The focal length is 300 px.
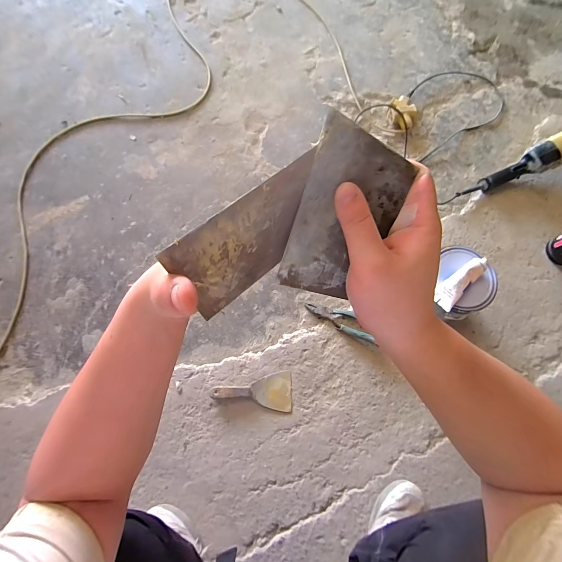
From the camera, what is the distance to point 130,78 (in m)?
1.07

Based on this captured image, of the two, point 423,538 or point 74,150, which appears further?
point 74,150

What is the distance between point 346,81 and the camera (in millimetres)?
1030

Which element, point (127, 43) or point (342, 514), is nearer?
point (342, 514)

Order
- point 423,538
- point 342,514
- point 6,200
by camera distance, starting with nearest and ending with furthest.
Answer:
point 423,538
point 342,514
point 6,200

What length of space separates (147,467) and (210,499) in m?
0.17

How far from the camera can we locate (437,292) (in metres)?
0.66

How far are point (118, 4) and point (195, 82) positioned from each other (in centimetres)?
54.3

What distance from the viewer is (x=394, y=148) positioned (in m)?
0.99

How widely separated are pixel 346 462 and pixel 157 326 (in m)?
0.66

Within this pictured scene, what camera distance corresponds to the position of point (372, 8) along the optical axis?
112.4 cm

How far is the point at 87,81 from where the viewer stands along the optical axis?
1.09 meters

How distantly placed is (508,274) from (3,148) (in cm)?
161.6

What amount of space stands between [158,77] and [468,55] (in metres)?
1.13

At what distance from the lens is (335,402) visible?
763mm

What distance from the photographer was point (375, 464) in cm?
72.1

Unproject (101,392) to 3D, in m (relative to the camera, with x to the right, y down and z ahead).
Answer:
(-0.154, 0.095, 0.264)

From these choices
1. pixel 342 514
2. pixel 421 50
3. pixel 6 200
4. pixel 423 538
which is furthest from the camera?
pixel 421 50

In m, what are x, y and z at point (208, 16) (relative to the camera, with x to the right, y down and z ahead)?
(-0.282, -1.033, 1.146)

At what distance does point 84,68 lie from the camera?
109.9 centimetres

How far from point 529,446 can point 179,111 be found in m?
1.20

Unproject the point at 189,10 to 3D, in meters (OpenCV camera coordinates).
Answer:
(-0.355, -1.057, 1.150)

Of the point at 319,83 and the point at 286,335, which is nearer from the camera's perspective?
the point at 286,335
